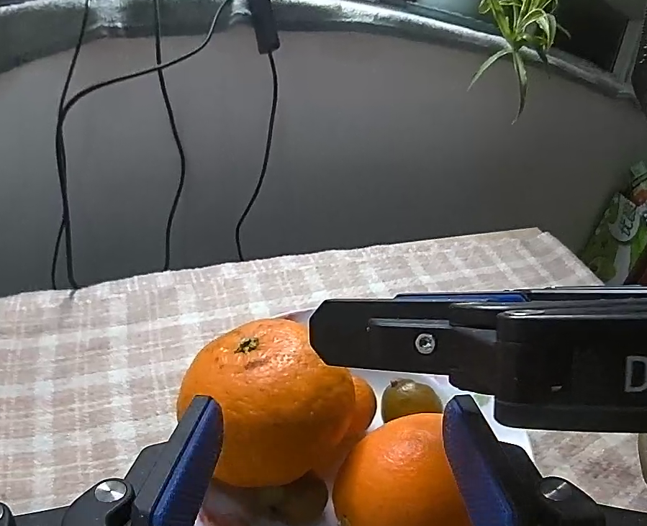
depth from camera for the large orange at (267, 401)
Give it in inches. 5.9 inches.
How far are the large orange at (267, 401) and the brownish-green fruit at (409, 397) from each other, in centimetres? 9.7 centimetres.
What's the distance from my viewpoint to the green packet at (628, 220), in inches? 27.5 inches.
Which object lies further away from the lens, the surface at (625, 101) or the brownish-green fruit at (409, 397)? The surface at (625, 101).
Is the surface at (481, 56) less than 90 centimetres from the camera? Yes.
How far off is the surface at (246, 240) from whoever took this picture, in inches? 19.7 inches.
